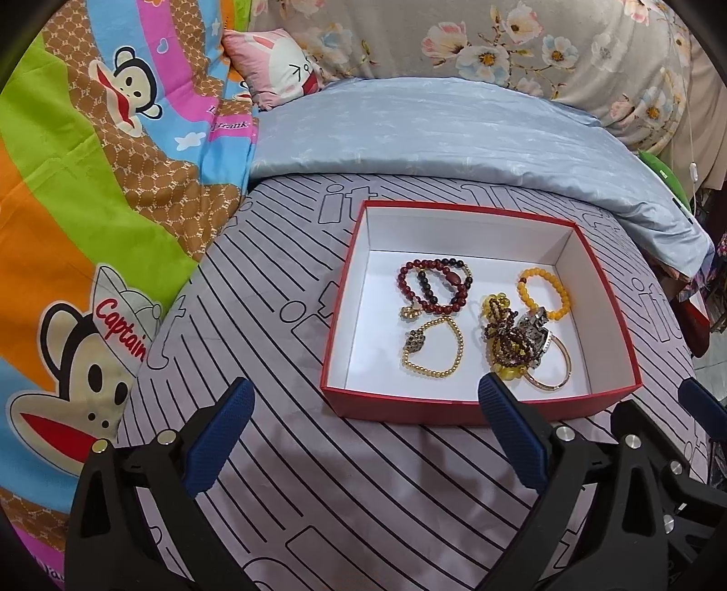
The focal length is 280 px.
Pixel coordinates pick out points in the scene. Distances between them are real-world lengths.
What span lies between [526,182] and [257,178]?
465 millimetres

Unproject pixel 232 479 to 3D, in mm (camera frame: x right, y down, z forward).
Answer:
(-101, 142, 164)

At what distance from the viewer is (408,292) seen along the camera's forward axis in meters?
0.263

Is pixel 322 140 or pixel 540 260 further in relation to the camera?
pixel 322 140

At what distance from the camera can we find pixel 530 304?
0.244m

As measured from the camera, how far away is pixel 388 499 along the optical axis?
15.5 centimetres

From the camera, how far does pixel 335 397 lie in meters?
0.159

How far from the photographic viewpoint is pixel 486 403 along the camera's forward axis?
0.328 ft

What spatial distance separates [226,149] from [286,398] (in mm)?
464

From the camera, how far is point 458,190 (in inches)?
15.21

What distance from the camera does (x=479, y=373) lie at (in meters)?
0.210

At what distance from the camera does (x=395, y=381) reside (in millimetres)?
214

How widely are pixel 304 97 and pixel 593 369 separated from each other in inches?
42.02

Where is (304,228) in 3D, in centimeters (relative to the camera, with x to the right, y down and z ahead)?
(-7.6, -8.5, 34.5)

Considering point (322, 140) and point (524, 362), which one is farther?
point (322, 140)

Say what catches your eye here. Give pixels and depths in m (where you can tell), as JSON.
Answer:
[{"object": "colourful monkey blanket", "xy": [91, 204]}, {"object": "pink bunny pillow", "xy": [281, 68], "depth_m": 0.674}, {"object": "dark red bead bracelet", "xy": [431, 289]}, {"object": "gold chain bracelet", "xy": [434, 347]}, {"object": "yellow bead bracelet", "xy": [543, 293]}, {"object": "red box", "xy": [408, 412], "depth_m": 0.165}]

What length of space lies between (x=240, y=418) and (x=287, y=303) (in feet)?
0.620

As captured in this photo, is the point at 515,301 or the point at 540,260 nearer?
the point at 515,301
